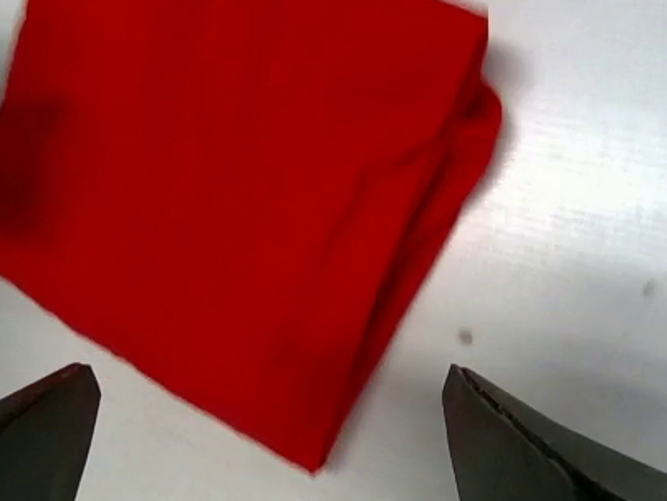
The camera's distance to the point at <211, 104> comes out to 31 centimetres.
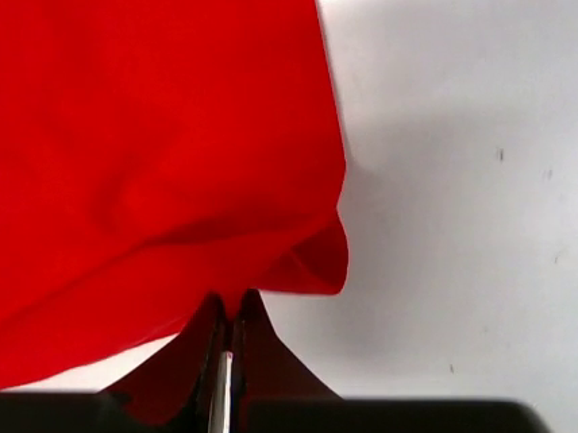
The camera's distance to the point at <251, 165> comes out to 18 centimetres.
